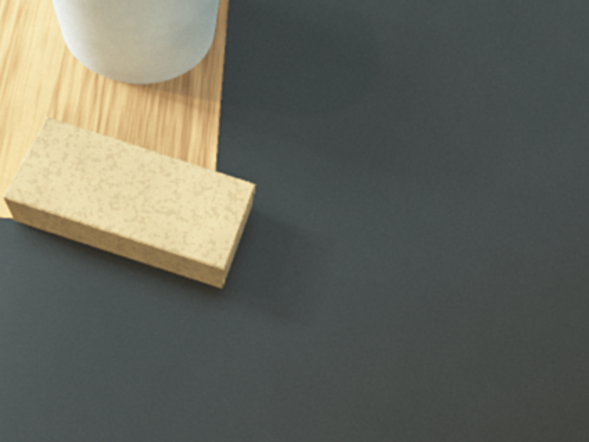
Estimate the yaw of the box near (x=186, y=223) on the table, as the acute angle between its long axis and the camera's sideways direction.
16°.

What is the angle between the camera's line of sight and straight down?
28°.

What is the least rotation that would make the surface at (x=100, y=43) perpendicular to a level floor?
3°.

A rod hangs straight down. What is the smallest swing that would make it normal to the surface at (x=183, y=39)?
87°.

